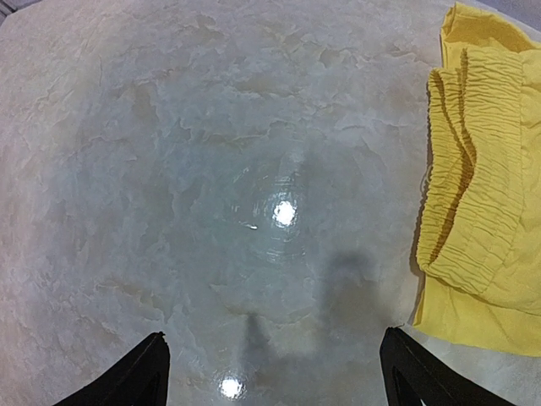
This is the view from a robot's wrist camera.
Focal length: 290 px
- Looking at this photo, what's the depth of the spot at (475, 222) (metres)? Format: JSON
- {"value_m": 0.144}
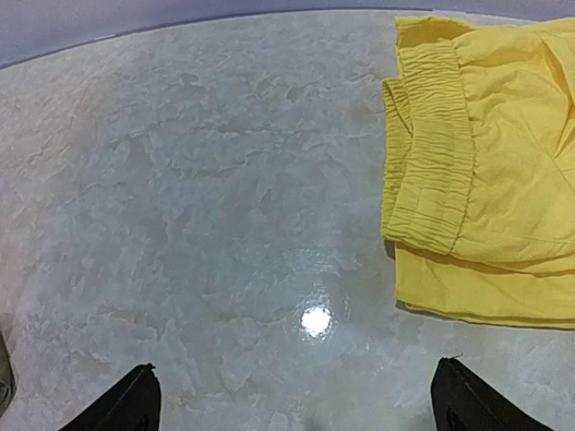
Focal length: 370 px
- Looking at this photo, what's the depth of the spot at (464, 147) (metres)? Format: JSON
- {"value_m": 0.240}
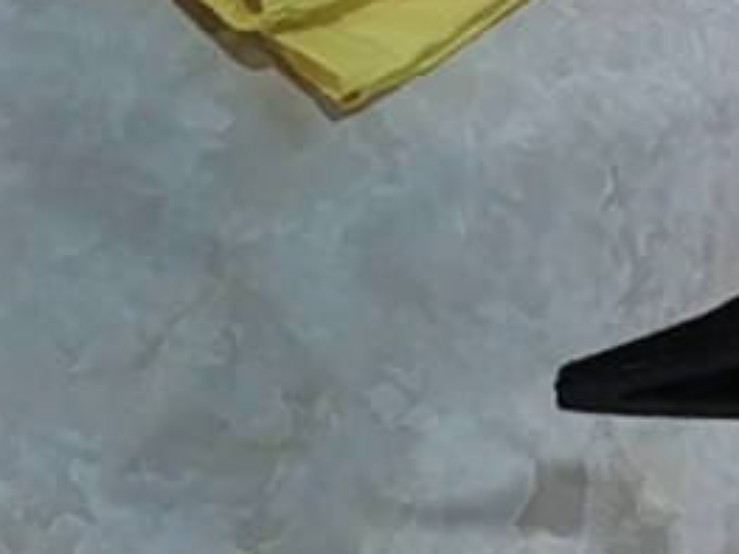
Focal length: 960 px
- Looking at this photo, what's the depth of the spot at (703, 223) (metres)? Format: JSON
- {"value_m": 0.446}
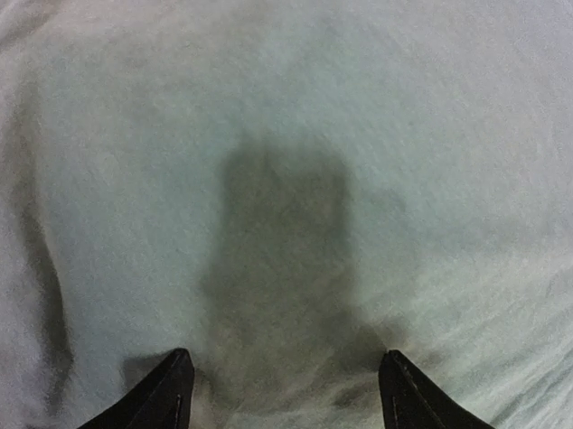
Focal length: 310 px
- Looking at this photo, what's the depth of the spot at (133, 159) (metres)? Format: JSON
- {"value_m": 0.088}
